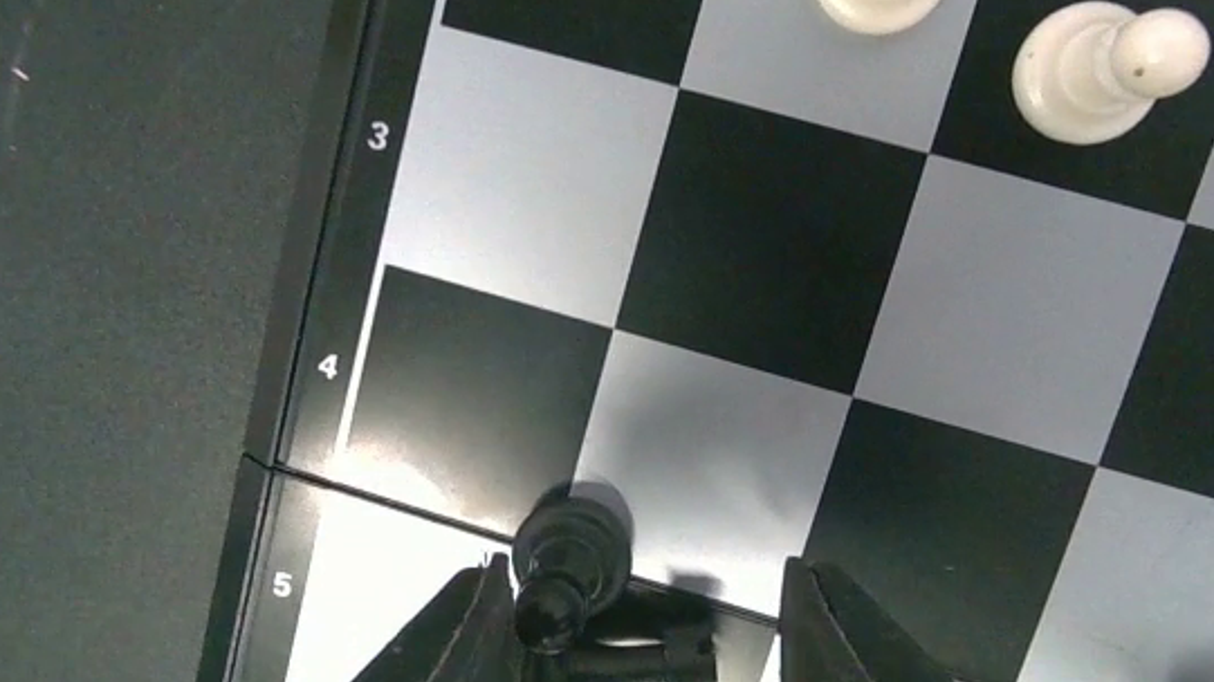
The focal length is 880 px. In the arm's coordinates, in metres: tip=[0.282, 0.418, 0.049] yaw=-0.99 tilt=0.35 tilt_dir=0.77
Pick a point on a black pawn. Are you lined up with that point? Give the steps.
Black pawn: pixel (568, 553)
Going straight down, the gripper lands at: (657, 536)
Offset right in the picture: about -0.011 m
Offset up in the picture: about 0.001 m
Picture right, in the arm's axes = (cos(yaw), sin(yaw)) = (cos(-0.99), sin(-0.99)) = (0.549, -0.836)
Picture up, in the arm's axes = (-sin(yaw), cos(yaw)) = (0.836, 0.549)
Move = offset right * picture right + offset up * picture up = -0.011 * (0.549, -0.836) + 0.001 * (0.836, 0.549) = (-0.005, 0.010) m
New position = tip + move = (0.282, 0.418) + (-0.005, 0.010) = (0.277, 0.428) m
Distance to move = sqrt((-0.005)^2 + 0.010^2) = 0.011 m
Lined up (within 0.02 m)? 0.011 < 0.02, so yes
